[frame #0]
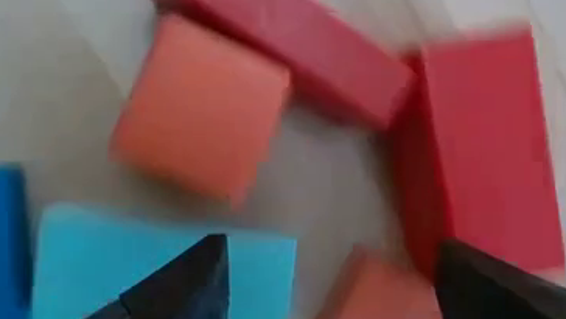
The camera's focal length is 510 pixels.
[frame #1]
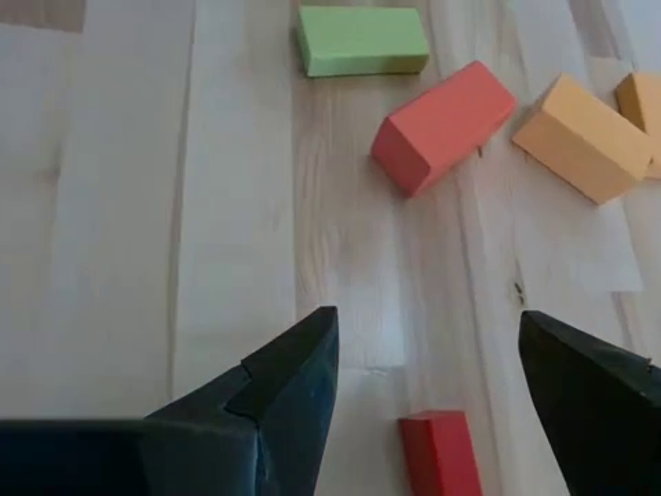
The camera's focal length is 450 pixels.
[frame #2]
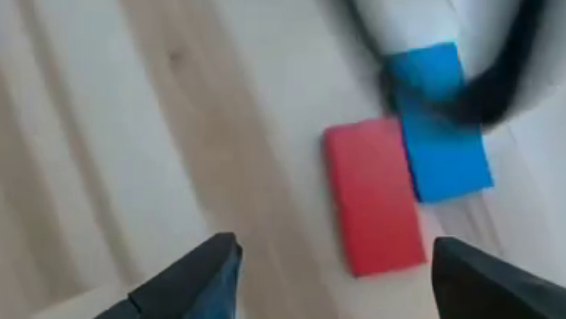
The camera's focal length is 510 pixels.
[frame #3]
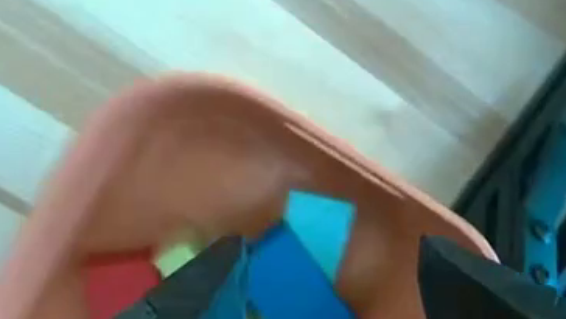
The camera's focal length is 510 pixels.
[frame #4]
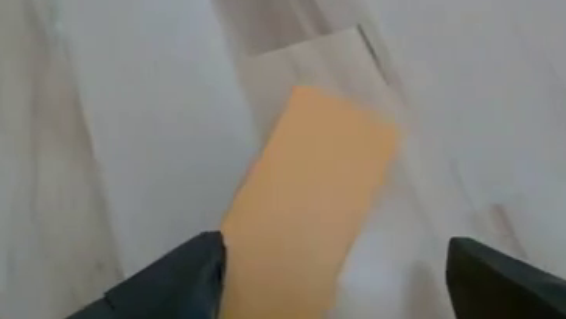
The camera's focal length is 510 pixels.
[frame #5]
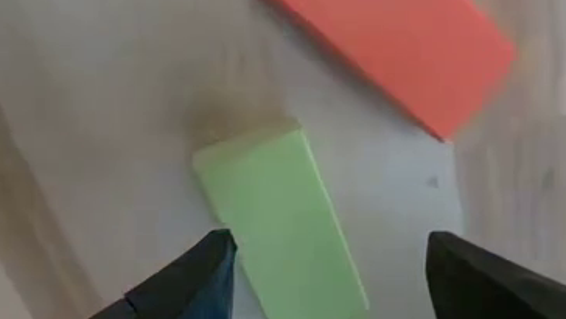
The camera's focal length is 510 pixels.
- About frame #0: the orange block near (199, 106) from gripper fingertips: 4.3 centimeters
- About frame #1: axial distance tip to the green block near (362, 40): 13.6 centimeters
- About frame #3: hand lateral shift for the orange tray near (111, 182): 8.6 centimeters left
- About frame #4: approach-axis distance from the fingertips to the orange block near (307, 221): 1.5 centimeters
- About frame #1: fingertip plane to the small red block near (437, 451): 1.9 centimeters
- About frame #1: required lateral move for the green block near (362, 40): Left
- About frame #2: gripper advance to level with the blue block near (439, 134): 10.3 centimeters
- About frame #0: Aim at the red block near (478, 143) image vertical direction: Up
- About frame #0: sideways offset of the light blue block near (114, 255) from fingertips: 5.2 centimeters left
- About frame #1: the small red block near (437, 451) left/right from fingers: 0.4 centimeters right
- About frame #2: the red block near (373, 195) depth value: 20.4 centimeters
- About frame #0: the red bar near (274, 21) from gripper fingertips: 5.2 centimeters
